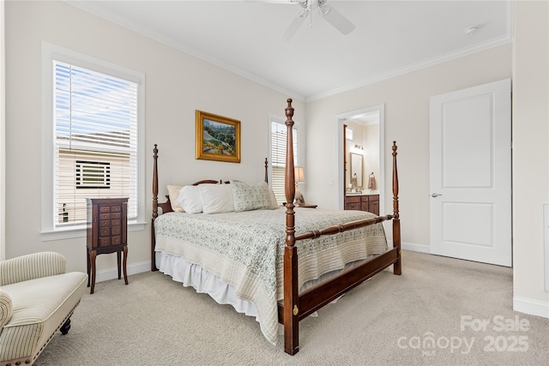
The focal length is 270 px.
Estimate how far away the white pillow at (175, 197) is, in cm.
331.1
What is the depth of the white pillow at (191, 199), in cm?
316.8
